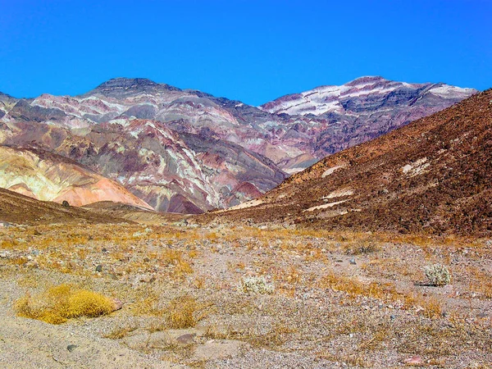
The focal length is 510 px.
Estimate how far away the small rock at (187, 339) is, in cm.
958.6
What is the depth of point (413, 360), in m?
7.918
